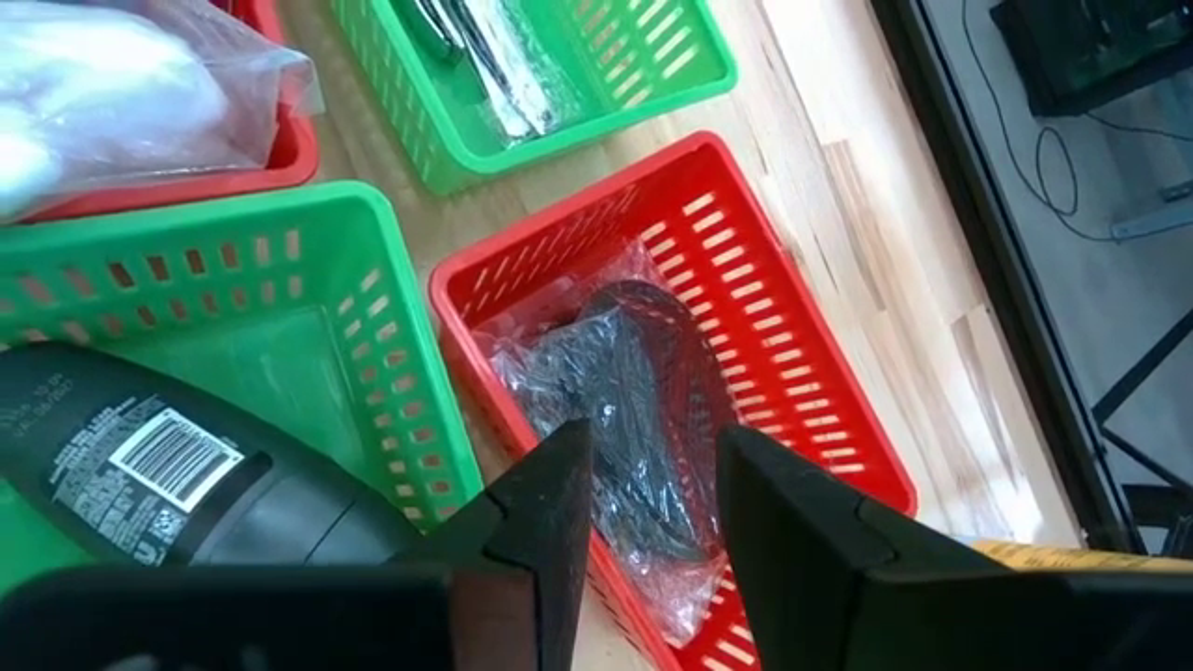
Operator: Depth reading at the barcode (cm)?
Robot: 13.3
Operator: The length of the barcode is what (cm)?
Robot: 2.2
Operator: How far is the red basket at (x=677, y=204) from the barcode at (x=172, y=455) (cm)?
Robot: 16.6
